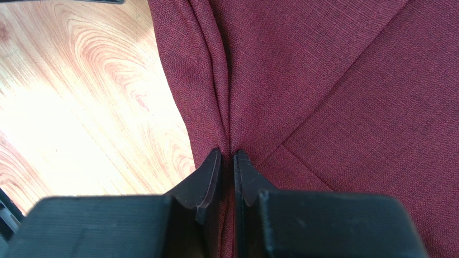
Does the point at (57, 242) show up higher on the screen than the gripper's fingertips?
No.
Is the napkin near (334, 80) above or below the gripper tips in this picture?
Above.
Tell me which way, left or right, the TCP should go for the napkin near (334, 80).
Right.
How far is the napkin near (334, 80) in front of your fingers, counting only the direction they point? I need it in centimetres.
2.9 centimetres.
